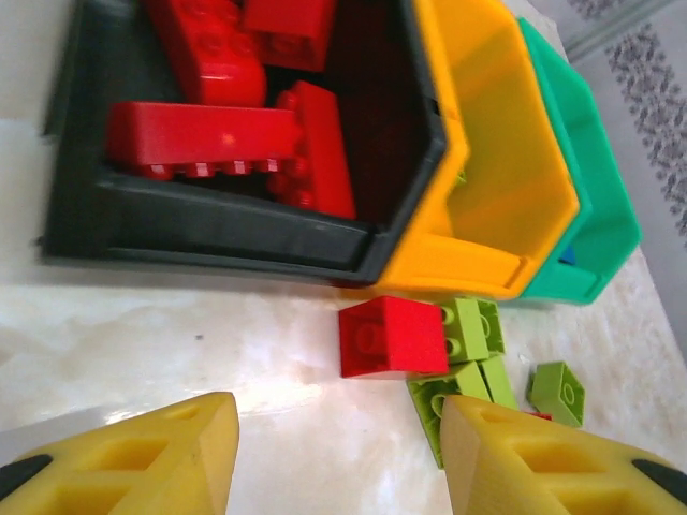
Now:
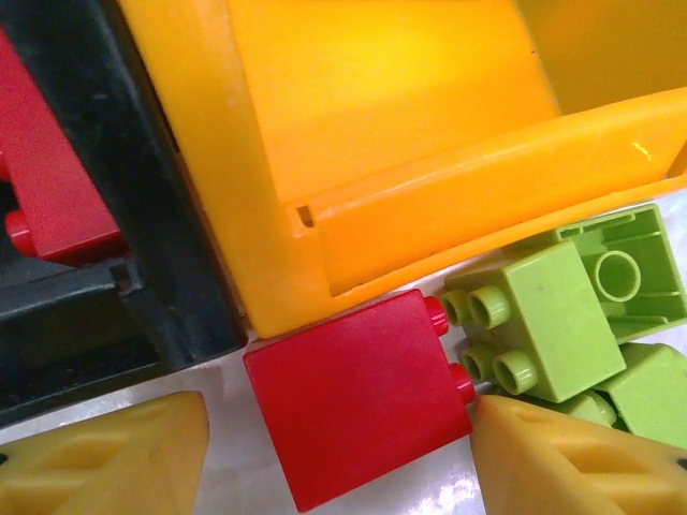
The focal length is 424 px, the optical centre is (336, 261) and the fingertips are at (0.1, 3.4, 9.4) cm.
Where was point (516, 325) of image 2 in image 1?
[456, 326]
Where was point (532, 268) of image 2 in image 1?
[464, 303]
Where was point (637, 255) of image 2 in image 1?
[489, 322]
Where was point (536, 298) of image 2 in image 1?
[465, 316]
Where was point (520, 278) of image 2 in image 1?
[460, 305]
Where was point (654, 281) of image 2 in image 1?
[494, 334]
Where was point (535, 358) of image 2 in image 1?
[462, 341]
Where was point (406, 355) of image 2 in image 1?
[433, 322]
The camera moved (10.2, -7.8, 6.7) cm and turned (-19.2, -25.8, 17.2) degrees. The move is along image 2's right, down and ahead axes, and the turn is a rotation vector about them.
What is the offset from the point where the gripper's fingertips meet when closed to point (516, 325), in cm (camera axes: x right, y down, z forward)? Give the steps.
Same point in image 1: (456, 326)
Lens distortion: small
Without the rotation = (456, 326) rotated by (19.2, 25.8, -17.2) degrees = (713, 93)
Parallax in y = 93 − 325 = -232 px
Pixels from centre = 93 − 261 = -168 px
Depth = (focal length × move down − pixels from centre × move ahead) / parallax = (424 × (-7.8) − (-168) × 6.7) / (-232) = (-3307.2 − (-1125.6)) / (-232) = -2181.6 / (-232) = 9.4 cm
Right of the camera = (x − centre x) × depth / focal length = (516 − 336) × 9.4 / 424 = 4.0 cm
Down from the camera = (y − centre y) × depth / focal length = (325 − 261) × 9.4 / 424 = 1.4 cm
Offset = (right, down, depth) − fingertips = (4.0, 1.4, 9.4) − (0.1, 3.4, 9.4) = (3.9, -2.0, 0.0) cm
Between the fingers? maybe
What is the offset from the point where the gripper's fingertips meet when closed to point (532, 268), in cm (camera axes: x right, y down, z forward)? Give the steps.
Same point in image 1: (464, 303)
Lens distortion: small
Without the rotation = (464, 303) rotated by (19.2, 25.8, -17.2) degrees = (723, 57)
Parallax in y = 57 − 268 = -211 px
Pixels from centre = 57 − 261 = -204 px
Depth = (focal length × move down − pixels from centre × move ahead) / parallax = (424 × (-7.8) − (-204) × 6.7) / (-211) = (-3307.2 − (-1366.8)) / (-211) = -1940.4 / (-211) = 9.2 cm
Right of the camera = (x − centre x) × depth / focal length = (532 − 336) × 9.2 / 424 = 4.3 cm
Down from the camera = (y − centre y) × depth / focal length = (268 − 261) × 9.2 / 424 = 0.2 cm
Offset = (right, down, depth) − fingertips = (4.3, 0.2, 9.2) − (0.1, 3.4, 9.4) = (4.2, -3.2, -0.2) cm
Between the fingers? no
